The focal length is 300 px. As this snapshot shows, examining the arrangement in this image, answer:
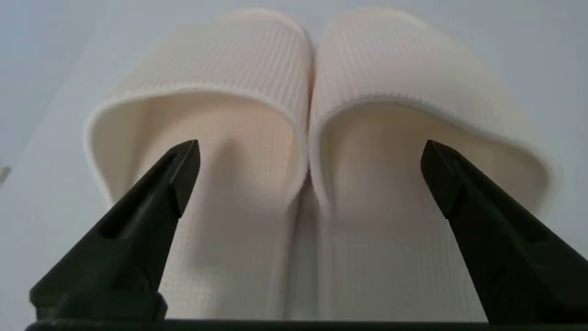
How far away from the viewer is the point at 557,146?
0.180 metres

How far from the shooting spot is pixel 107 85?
0.232 metres

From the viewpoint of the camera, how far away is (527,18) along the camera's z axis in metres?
0.217

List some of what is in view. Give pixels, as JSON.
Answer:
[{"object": "cream slippers", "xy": [276, 110]}]

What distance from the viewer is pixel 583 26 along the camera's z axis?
213 mm

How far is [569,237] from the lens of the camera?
15.3 cm

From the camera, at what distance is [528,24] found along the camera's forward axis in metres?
0.217
